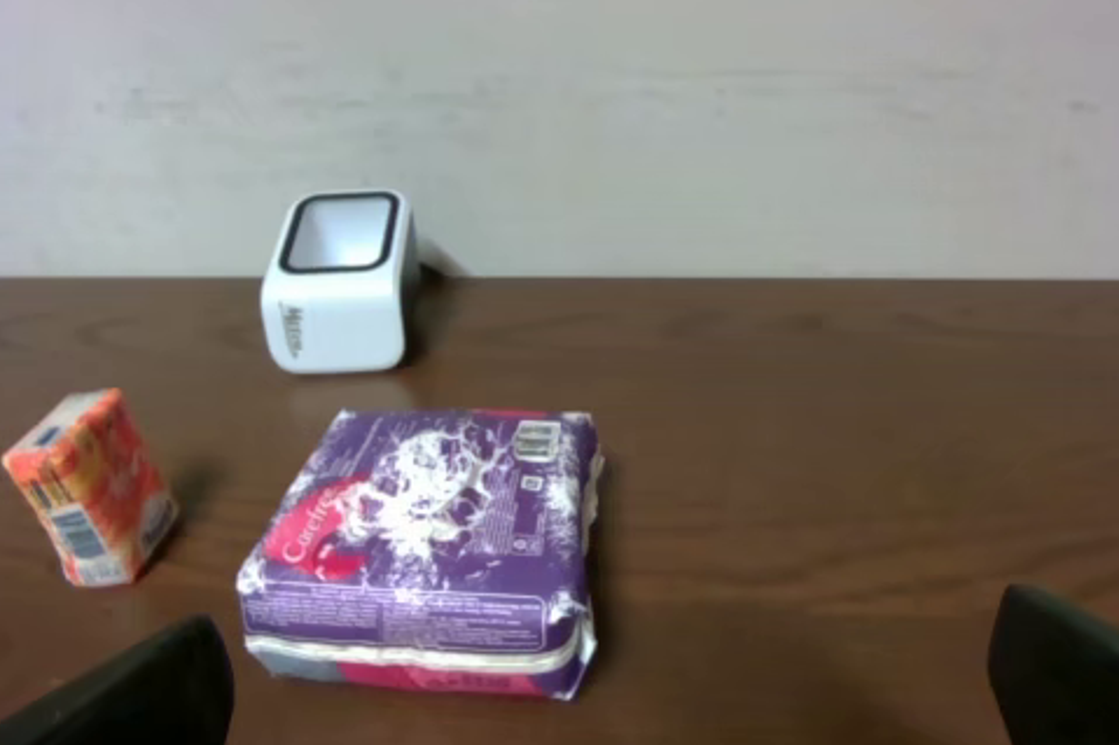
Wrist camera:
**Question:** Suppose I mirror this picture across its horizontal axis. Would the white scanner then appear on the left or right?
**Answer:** left

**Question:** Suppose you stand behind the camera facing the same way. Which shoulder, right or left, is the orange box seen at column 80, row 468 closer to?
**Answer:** left

